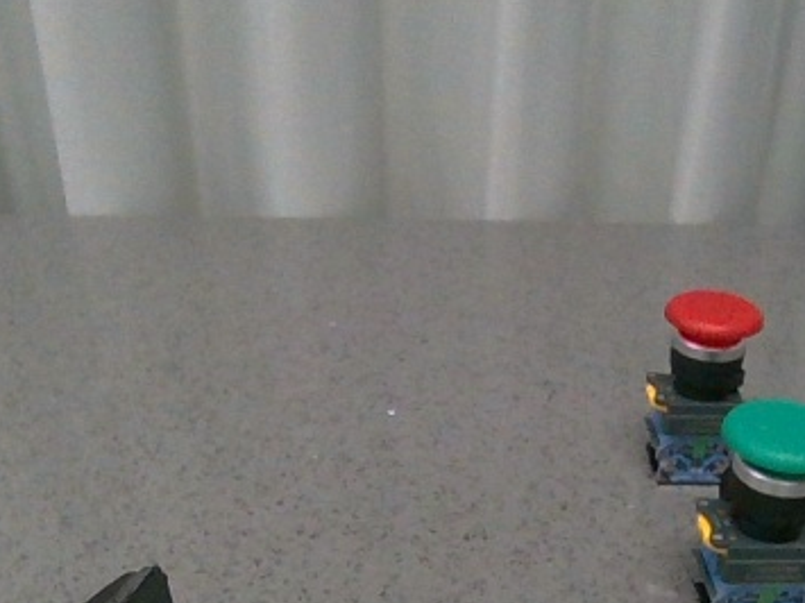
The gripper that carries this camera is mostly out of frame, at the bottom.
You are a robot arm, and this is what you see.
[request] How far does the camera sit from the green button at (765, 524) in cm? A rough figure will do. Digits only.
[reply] 29
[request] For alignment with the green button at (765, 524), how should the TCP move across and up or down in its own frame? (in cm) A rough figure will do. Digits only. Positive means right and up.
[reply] 9, -11
